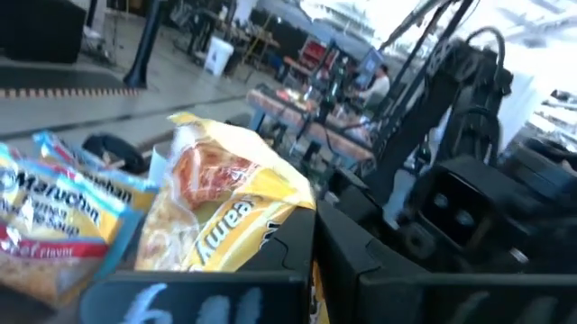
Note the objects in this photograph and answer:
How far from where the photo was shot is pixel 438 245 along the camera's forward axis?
0.189 metres

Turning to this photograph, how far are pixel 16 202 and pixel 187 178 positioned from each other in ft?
0.767

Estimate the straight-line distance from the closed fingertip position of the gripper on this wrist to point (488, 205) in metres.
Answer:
0.121

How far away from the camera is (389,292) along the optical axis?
47mm

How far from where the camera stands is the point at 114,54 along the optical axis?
3.606m

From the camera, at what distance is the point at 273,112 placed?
161.6 centimetres

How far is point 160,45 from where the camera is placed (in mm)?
5202

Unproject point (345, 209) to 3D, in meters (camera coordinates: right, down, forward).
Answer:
(0.040, 0.033, 0.214)

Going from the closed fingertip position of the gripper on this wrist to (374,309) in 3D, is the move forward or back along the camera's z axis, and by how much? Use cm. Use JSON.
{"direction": "back", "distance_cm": 5.6}

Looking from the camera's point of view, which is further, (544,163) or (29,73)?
(29,73)

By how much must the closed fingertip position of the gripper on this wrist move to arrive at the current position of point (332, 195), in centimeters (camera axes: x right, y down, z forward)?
(2.5, 0.7, 13.6)

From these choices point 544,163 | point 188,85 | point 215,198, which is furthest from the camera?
point 188,85

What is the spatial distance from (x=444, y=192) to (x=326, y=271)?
0.451 feet

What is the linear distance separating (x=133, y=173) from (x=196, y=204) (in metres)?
0.392

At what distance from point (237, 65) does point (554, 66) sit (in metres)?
4.908

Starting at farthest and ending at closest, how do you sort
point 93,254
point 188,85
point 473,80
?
1. point 188,85
2. point 473,80
3. point 93,254

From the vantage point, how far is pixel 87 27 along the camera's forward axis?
11.752 ft

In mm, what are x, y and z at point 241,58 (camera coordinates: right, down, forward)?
(-896, -1922, 5300)

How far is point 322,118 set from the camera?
1714 millimetres

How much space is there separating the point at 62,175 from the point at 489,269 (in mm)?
340

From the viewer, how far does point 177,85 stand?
389.5 cm

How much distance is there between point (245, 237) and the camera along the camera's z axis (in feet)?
0.321

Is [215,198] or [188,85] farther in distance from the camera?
[188,85]

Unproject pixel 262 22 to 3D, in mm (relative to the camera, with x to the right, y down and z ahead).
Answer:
(-479, -2454, 5034)

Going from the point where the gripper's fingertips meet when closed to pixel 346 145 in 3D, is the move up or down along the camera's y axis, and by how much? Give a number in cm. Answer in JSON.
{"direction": "up", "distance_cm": 12.3}

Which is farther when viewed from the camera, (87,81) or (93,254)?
(87,81)

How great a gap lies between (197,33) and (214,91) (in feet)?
5.385
